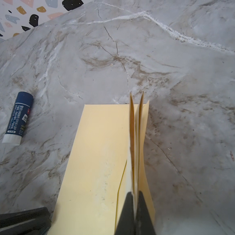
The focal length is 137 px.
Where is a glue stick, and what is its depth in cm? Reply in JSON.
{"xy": [17, 119], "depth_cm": 25.6}
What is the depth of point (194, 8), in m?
0.221
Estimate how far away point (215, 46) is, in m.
0.186
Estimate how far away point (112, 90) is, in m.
0.223
